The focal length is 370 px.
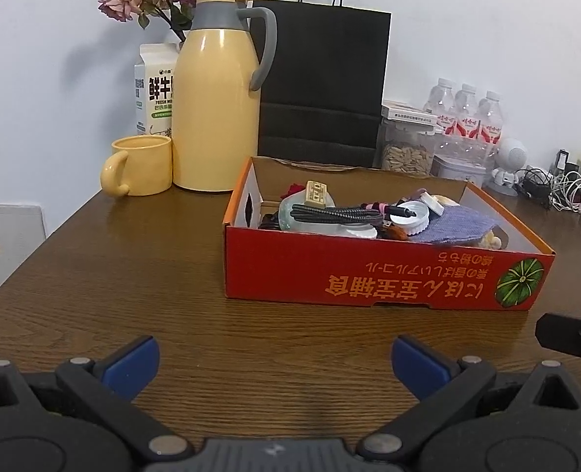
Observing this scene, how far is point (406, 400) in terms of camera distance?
230 millimetres

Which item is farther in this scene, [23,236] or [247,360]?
[23,236]

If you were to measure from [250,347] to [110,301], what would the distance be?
13.8cm

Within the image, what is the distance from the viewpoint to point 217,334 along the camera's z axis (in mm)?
279

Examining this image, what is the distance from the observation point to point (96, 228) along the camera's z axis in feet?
1.386

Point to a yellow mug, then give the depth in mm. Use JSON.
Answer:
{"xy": [139, 166], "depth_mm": 502}

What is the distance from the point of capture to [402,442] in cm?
5.9

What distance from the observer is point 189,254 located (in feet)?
1.258

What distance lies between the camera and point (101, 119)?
74.3 centimetres

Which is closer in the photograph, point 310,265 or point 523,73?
point 310,265

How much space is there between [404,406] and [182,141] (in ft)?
1.535

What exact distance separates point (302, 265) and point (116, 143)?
401mm

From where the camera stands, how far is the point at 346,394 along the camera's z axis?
0.235 meters

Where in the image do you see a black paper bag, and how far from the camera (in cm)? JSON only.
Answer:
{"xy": [323, 83], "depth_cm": 62.8}

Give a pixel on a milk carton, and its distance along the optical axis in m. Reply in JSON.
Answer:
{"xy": [156, 87], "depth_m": 0.556}

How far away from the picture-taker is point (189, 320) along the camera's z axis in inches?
11.41

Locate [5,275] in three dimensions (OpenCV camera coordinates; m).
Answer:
(-0.911, 0.118, 0.907)

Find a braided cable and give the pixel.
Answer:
(338,215)

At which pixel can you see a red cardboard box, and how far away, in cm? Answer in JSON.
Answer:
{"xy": [377, 274], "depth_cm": 30.6}

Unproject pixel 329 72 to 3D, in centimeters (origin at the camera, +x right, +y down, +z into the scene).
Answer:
(7.2, -29.8, 61.9)

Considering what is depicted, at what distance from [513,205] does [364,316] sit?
0.585 meters

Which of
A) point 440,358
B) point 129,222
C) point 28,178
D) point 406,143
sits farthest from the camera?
point 28,178

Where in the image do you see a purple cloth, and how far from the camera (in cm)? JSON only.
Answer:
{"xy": [455, 225], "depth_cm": 33.8}
